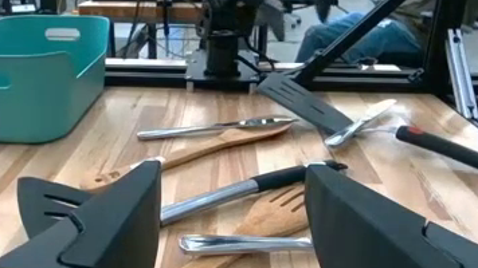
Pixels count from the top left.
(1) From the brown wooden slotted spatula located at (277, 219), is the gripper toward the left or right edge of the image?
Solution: left
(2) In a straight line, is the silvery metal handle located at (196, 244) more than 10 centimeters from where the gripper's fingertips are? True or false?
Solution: true
